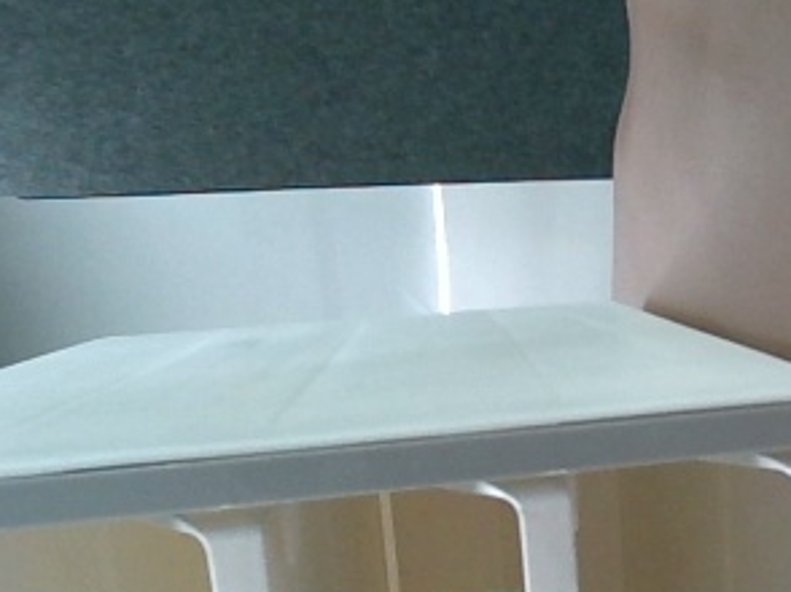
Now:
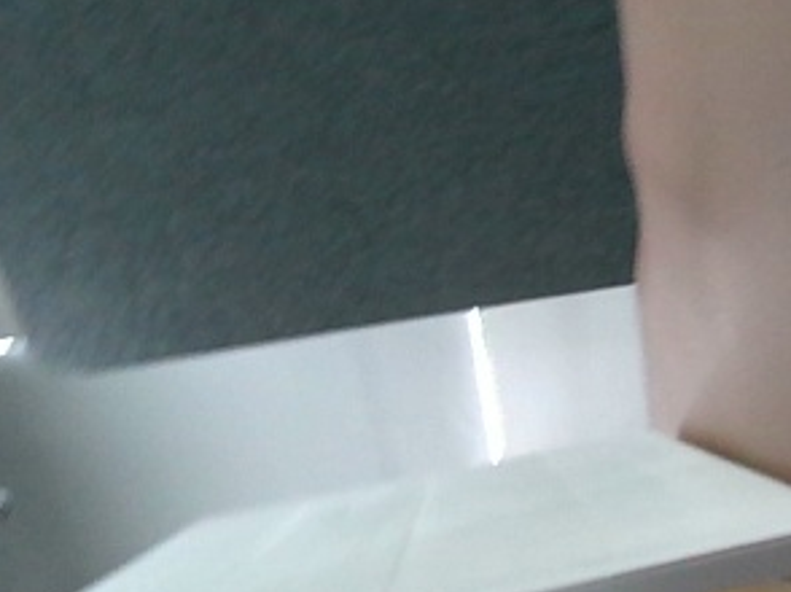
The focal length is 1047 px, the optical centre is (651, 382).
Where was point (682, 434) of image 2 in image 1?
[648, 306]
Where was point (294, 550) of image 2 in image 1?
[186, 371]
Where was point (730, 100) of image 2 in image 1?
out of view
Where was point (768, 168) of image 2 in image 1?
out of view
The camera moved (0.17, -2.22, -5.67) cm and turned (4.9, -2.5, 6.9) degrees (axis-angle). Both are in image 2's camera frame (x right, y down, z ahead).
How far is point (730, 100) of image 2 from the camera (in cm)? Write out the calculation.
Match in image 1: out of view, so can't triangulate
Depth ≈ 41.3 cm
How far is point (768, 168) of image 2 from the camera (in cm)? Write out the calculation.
Match in image 1: out of view, so can't triangulate
Depth ≈ 38.1 cm
